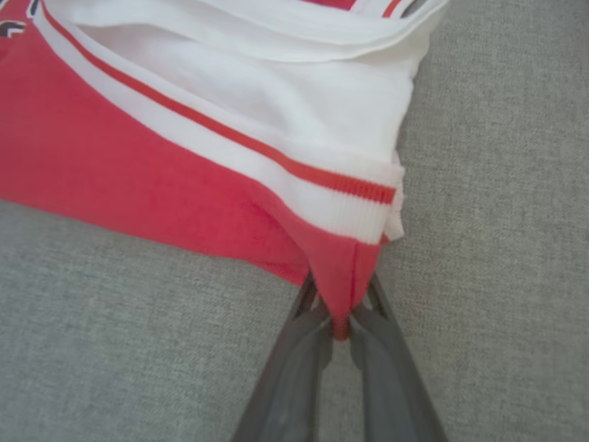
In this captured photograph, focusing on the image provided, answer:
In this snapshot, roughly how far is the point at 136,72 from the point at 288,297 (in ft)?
0.31

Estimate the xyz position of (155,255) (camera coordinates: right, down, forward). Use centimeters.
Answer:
(-4.5, 1.2, 12.4)

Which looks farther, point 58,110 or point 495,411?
point 58,110

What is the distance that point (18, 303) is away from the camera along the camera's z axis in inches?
5.09

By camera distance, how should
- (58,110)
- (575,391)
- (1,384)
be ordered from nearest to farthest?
1. (575,391)
2. (1,384)
3. (58,110)

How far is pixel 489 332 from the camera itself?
0.10 metres

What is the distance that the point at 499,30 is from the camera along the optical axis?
137 millimetres

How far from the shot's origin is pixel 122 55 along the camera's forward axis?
132 millimetres

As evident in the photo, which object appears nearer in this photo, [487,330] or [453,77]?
[487,330]

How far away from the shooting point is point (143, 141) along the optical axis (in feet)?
0.43

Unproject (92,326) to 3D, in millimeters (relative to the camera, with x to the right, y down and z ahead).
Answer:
(-64, 34, 121)

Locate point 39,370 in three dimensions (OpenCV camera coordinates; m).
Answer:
(-0.080, 0.048, 0.121)

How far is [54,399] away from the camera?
117mm

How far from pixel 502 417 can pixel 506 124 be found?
0.10m

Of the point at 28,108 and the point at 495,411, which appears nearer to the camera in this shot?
the point at 495,411

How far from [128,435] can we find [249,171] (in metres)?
0.09

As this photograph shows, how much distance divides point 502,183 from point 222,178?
0.311 ft

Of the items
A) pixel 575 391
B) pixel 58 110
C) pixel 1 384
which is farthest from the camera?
pixel 58 110

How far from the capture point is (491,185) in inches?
4.40

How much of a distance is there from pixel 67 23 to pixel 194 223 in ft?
0.29

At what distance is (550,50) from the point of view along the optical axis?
130 millimetres

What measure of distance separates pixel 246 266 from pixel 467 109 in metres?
0.10

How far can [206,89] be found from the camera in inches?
4.83
